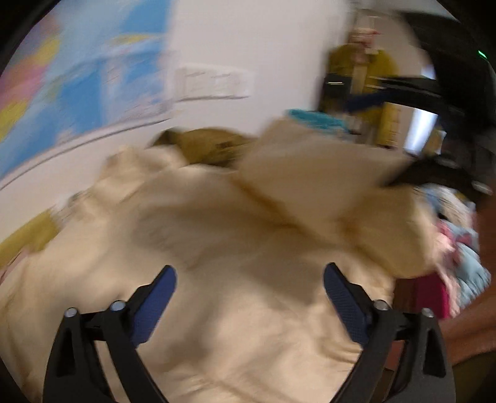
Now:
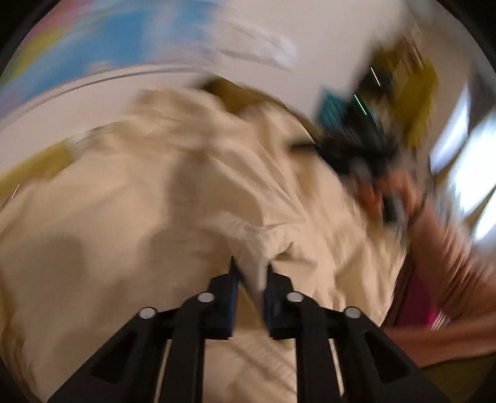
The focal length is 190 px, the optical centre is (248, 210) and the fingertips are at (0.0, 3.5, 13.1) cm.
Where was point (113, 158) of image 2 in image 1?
[94, 224]
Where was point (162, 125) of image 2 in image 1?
[131, 187]
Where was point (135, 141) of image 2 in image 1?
[110, 206]
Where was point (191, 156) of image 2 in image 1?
[163, 213]
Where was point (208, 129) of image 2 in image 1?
[173, 185]
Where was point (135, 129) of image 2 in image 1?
[108, 193]
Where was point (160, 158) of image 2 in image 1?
[135, 221]
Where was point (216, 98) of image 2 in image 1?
[177, 152]
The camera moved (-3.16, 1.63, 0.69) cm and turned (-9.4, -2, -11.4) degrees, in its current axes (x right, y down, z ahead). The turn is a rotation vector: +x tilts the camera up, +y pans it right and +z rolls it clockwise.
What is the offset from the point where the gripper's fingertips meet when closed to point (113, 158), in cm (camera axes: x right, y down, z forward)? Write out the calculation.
Same point in image 1: (94, 224)
Lens distortion: too large to triangulate
Depth ~ 22.4 cm
Right of the camera ~ -20.2 cm
Down from the camera ~ -7.8 cm
From the fingertips = (right, down, depth) - fingertips = (-20.2, -7.8, 22.4) - (0.0, 3.5, 13.1) = (-20.2, -11.3, 9.3) cm
Between the fingers? no
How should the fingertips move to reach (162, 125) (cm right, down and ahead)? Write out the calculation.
Same point in image 1: (131, 187)
Lens distortion: too large to triangulate
Depth ~ 25.2 cm
Right of the camera ~ -13.4 cm
Down from the camera ~ -13.1 cm
From the fingertips = (right, down, depth) - fingertips = (-13.4, -13.1, 25.2) - (0.0, 3.5, 13.1) = (-13.4, -16.6, 12.1) cm
Between the fingers? no
